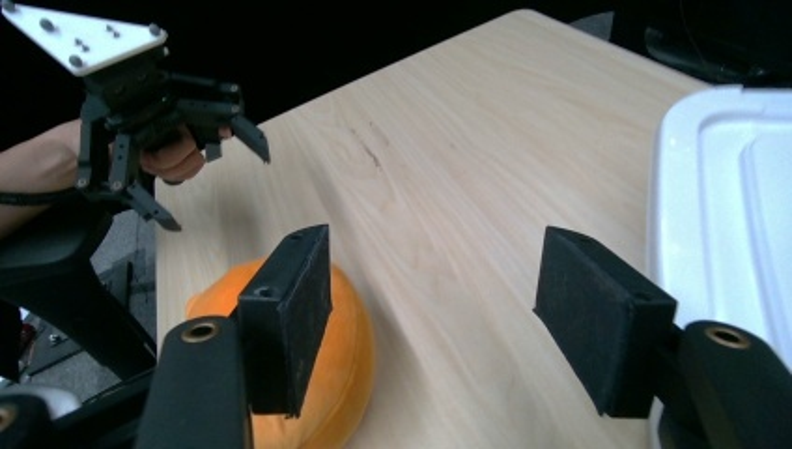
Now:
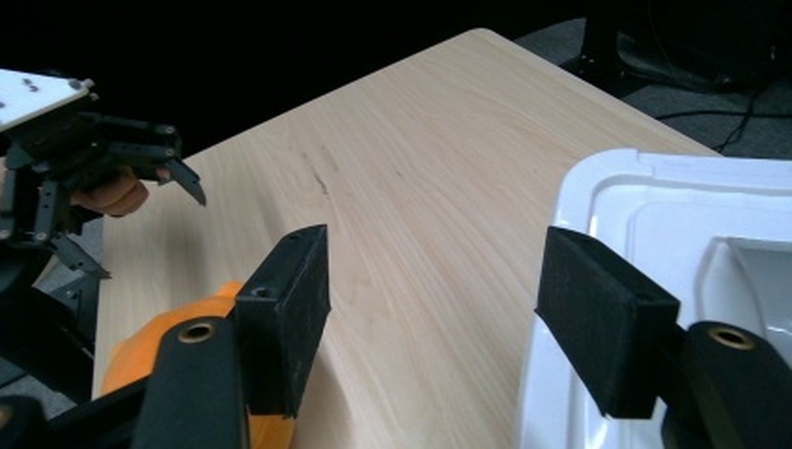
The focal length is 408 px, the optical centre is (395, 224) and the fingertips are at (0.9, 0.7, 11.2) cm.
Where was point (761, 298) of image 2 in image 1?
out of view
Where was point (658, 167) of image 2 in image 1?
[767, 103]
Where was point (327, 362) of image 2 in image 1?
[394, 322]
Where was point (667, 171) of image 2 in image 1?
[779, 106]
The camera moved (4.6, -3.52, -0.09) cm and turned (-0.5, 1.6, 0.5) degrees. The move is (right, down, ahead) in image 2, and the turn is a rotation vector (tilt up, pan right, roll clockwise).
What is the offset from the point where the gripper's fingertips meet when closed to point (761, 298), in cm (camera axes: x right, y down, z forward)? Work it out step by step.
In image 1: out of view, so can't triangulate
Estimated depth ~ 15.0 cm
Right of the camera ~ 13.6 cm
Down from the camera ~ 2.8 cm
Offset = (right, down, depth) - fingertips = (13.6, 2.8, 15.0) - (0.9, 0.7, 11.2) = (12.7, 2.1, 3.8) cm
Would the fingertips close on that exact spot? no
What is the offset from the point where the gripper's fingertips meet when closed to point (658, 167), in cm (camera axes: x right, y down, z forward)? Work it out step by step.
In image 1: (767, 103)
Lens distortion: small
Without the rotation = (767, 103) rotated by (0.5, -1.6, -0.5) degrees = (747, 99)
Disparity in x = 747 - 658 = 89 px
Pixels from centre = 747 - 395 = 352 px
Depth = (focal length * move right - pixels from centre * move ahead) / disparity = (408 * 4.6 - 352 * (-0.09)) / 89 = (1876.8 - (-31.68)) / 89 = 1908.48 / 89 = 21.4 cm
Right of the camera = (x - centre x) * depth / focal length = (658 - 395) * 21.4 / 408 = 13.8 cm
Down from the camera = (y - centre y) * depth / focal length = (167 - 224) * 21.4 / 408 = -3.0 cm
Offset = (right, down, depth) - fingertips = (13.8, -3.0, 21.4) - (0.9, 0.7, 11.2) = (12.9, -3.7, 10.2) cm
Would the fingertips close on that exact spot? no
